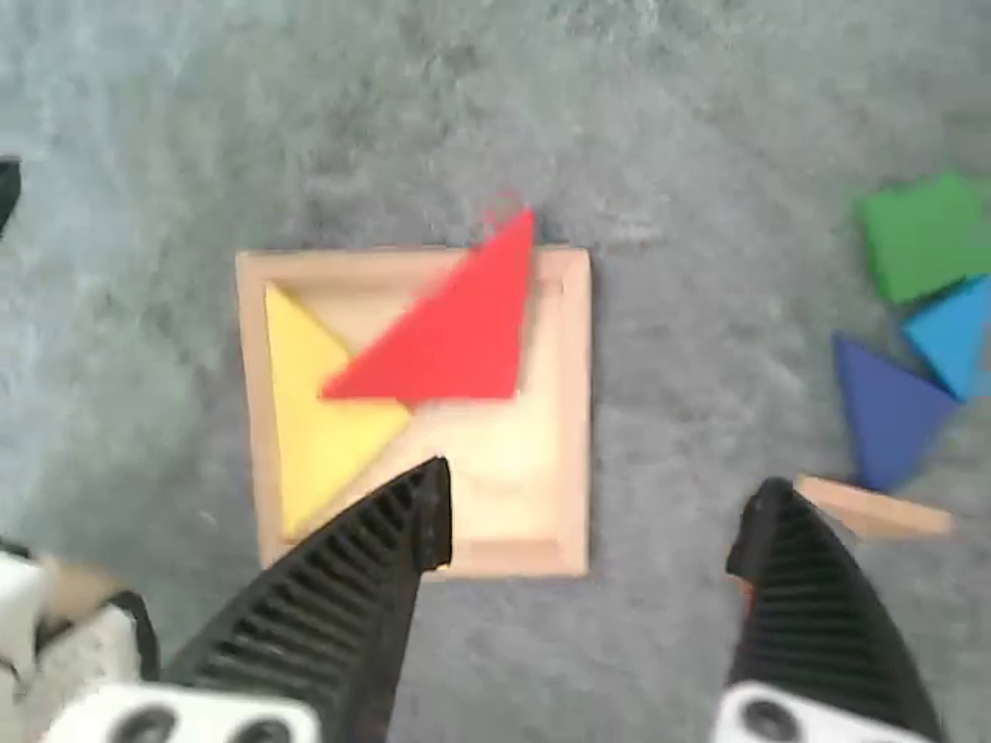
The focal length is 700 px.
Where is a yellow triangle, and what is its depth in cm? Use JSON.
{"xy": [318, 426], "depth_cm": 25.0}
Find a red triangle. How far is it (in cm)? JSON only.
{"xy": [451, 332], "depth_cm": 24.2}
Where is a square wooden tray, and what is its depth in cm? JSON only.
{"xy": [565, 403], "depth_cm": 24.6}
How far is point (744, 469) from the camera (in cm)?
25.6
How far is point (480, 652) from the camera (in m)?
0.273
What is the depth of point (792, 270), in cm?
24.2
